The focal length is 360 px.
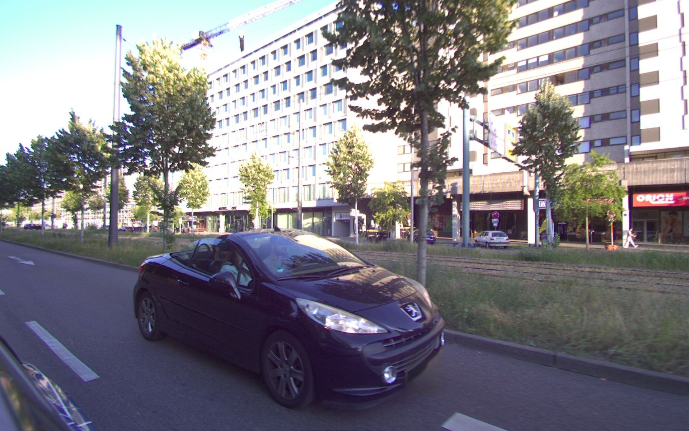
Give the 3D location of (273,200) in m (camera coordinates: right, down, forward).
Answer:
(-10.61, -2.09, 58.37)

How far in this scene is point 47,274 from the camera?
399 inches

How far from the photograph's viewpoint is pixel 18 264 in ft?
42.5

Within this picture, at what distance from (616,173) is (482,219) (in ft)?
68.5

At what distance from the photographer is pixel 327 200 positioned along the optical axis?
50709 mm

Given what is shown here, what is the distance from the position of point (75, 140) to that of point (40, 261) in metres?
7.30

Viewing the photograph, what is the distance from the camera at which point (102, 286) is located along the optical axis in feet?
26.5

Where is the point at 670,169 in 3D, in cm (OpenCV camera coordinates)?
(2457, -322, 2656)

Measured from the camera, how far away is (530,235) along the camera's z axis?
33.9m

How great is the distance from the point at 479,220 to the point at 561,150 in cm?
2934

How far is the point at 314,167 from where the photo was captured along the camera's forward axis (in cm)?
5234

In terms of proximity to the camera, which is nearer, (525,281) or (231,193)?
(525,281)

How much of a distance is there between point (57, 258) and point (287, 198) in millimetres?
41603

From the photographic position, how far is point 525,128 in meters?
15.3

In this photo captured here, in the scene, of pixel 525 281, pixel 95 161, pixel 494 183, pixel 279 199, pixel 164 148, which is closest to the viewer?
pixel 525 281

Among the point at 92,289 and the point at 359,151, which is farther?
the point at 359,151

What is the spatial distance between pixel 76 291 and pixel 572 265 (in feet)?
48.0

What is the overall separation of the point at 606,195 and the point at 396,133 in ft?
82.7

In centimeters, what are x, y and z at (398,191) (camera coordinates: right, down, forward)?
(606, -224, 3651)

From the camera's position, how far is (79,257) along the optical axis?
47.0 feet

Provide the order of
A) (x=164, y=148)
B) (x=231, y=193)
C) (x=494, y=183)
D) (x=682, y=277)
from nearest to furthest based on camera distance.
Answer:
(x=682, y=277) → (x=164, y=148) → (x=494, y=183) → (x=231, y=193)

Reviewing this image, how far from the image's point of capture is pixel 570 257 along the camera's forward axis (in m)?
13.2
